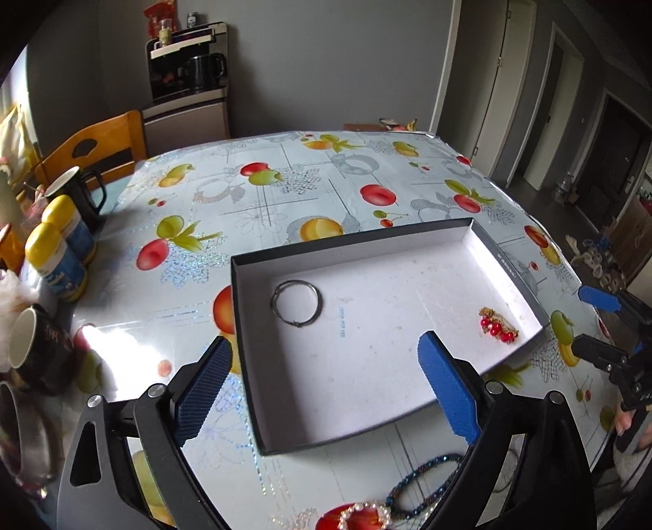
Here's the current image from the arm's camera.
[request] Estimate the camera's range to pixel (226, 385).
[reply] 7.2 in
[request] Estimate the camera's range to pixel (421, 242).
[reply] 11.2 in
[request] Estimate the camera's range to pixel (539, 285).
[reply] 10.6 in
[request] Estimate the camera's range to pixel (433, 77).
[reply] 44.6 in
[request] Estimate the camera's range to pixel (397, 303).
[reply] 9.4 in
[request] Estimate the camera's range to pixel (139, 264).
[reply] 10.1 in
